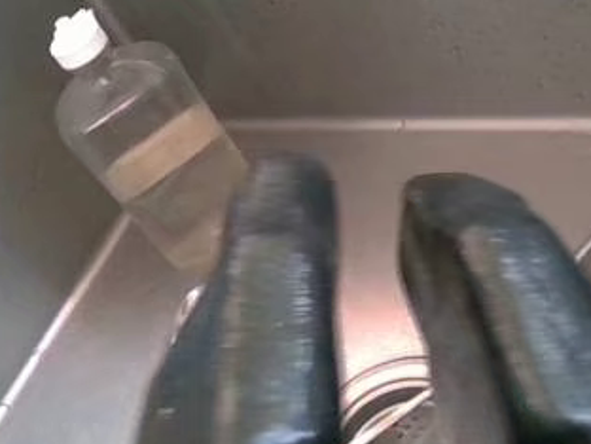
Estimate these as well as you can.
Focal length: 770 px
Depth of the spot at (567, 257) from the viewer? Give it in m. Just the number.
0.073
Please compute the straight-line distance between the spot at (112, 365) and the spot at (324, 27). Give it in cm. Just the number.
23.3
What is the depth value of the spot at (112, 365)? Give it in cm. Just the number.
45.8
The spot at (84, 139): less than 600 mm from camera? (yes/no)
Yes
